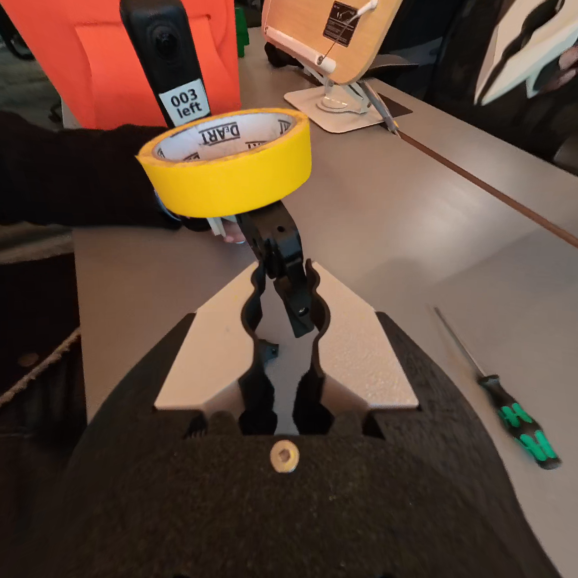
Seen from the camera, the grey desk located at (x=406, y=219) lies at a depth of 349 mm.
Looking through the camera, the white stand located at (x=342, y=100) is about 558 mm away.
From where the picture was taken, the green-and-black handle located at (x=519, y=419) is about 192 mm away.
Given point (x=427, y=351) and the orange case located at (x=94, y=62), the farther one from the lens is the orange case located at (x=94, y=62).
When point (x=186, y=219) and point (x=92, y=16) are compared by distance to the camera, the closer is point (x=186, y=219).
From where the picture was taken, point (x=302, y=569) is about 37 mm away.
The orange case located at (x=94, y=62) and the grey desk located at (x=406, y=219) sit about 498 mm from each other.
